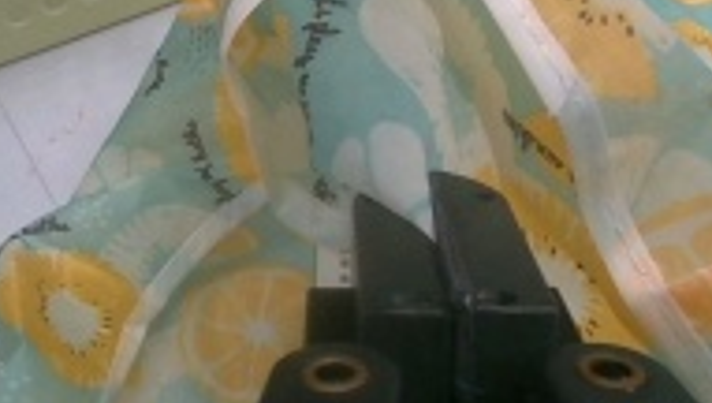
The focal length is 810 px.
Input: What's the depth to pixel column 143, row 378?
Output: About 23.1 cm from the camera.
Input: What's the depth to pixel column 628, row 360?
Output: About 7.6 cm from the camera.
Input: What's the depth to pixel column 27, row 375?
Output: About 22.3 cm from the camera.
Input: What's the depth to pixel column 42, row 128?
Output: About 30.7 cm from the camera.
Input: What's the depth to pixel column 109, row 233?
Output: About 24.1 cm from the camera.
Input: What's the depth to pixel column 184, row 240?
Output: About 24.4 cm from the camera.
